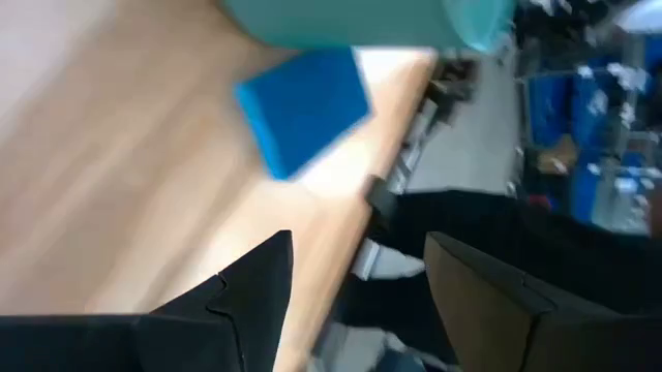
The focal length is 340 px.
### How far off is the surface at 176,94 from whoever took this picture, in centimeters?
approx. 16.8 centimeters

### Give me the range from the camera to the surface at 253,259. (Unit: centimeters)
approx. 8.2 centimeters

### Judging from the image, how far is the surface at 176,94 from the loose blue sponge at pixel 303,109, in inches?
approx. 3.3 inches

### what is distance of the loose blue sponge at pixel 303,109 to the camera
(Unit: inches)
approx. 9.0 inches

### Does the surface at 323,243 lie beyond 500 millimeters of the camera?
no

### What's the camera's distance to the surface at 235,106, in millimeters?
approx. 198 millimeters

